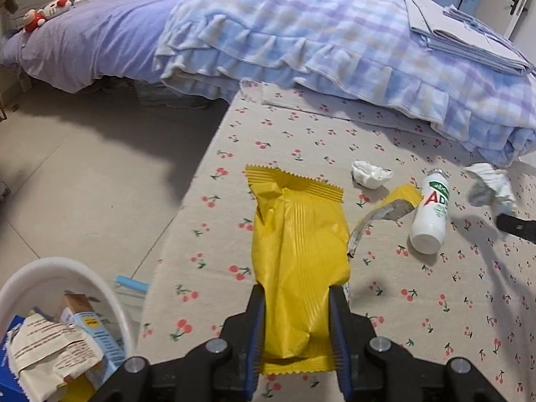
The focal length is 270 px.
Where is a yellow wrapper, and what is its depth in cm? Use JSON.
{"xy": [299, 244], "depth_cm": 12.4}
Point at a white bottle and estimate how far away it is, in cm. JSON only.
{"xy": [427, 234], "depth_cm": 23.4}
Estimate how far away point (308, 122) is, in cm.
34.2
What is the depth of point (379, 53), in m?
0.308
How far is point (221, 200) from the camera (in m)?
0.245
